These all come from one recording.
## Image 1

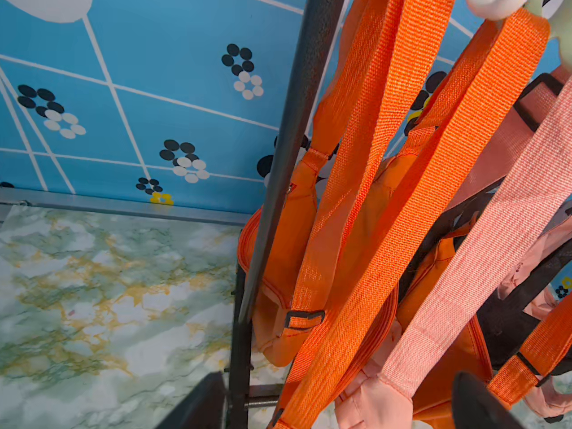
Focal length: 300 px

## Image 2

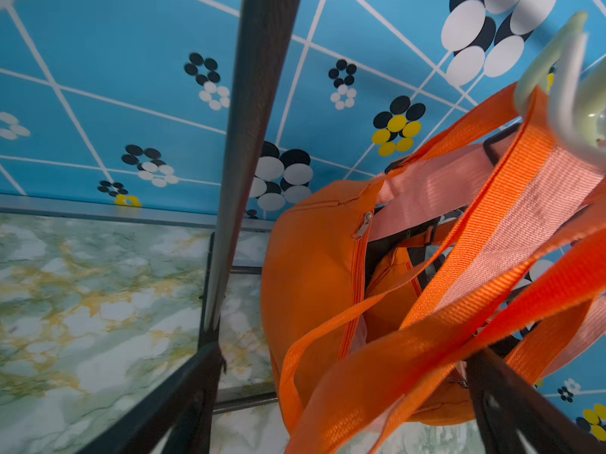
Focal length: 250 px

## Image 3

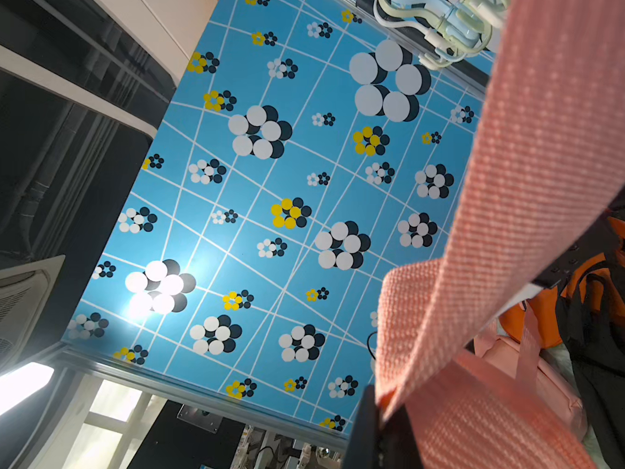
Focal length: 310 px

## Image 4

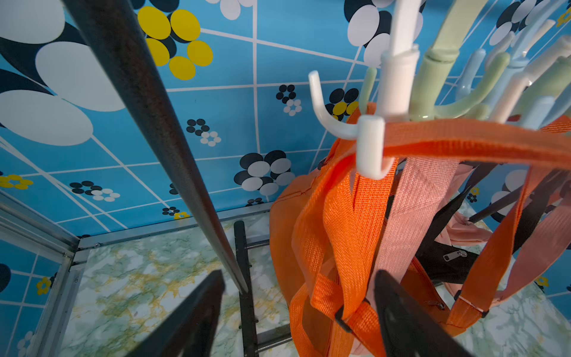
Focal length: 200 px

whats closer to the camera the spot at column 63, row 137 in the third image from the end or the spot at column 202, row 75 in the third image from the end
spot at column 202, row 75 in the third image from the end

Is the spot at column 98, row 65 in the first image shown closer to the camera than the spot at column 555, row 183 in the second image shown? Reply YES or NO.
NO

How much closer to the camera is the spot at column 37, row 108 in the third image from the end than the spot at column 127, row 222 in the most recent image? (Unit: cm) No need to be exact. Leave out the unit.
15

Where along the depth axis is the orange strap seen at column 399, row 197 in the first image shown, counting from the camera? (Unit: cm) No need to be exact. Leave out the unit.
17

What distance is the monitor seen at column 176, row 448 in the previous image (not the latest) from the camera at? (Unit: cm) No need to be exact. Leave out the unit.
91

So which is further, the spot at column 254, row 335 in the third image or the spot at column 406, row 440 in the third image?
spot at column 254, row 335 in the third image

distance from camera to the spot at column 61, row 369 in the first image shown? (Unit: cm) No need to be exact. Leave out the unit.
40

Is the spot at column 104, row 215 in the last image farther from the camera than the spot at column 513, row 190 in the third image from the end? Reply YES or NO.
YES

